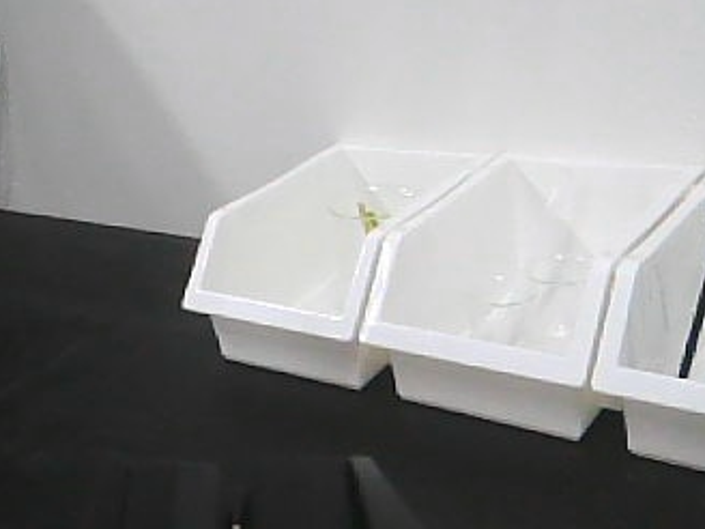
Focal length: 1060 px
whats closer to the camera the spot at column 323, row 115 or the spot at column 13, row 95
spot at column 323, row 115

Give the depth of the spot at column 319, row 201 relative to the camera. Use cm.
91.9

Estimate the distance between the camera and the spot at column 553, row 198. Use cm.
86.3

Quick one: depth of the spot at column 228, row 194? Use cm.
106.0

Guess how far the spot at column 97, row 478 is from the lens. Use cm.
67.5

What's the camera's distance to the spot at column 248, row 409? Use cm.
76.6

